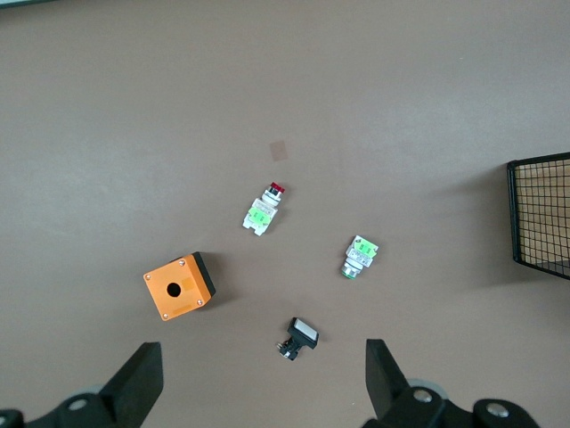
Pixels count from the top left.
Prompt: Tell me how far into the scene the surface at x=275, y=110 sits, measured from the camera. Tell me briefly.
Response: Somewhere near 0.540m.

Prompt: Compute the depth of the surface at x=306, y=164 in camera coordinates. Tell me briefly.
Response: 0.544m or so.

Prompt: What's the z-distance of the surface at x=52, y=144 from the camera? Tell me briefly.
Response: Roughly 0.565m.

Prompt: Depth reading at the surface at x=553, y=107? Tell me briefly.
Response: Approximately 0.515m.

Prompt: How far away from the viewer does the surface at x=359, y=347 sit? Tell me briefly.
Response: Its depth is about 0.562m.

